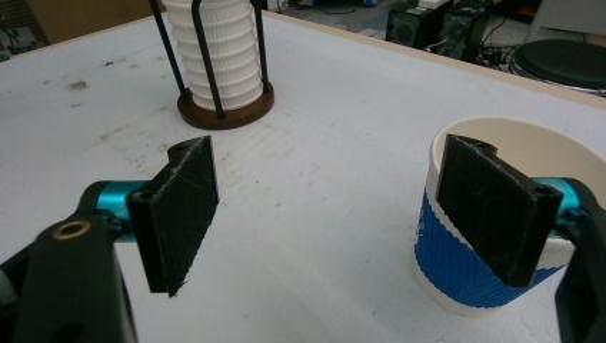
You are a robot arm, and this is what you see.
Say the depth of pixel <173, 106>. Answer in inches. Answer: 14.0 in
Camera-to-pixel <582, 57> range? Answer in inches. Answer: 34.3 in
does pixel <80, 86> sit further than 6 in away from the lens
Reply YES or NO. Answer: YES
